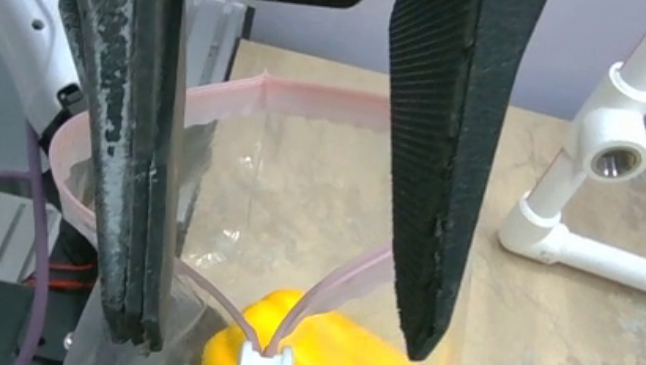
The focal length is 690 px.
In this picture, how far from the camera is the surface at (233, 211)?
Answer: Roughly 52.2 centimeters from the viewpoint.
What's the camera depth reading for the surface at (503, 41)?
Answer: The camera is 9.2 centimeters from the surface at (503, 41).
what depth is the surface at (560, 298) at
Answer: Approximately 54.4 centimeters.
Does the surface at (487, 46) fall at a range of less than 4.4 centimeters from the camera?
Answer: No
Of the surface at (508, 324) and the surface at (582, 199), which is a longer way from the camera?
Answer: The more distant is the surface at (582, 199).
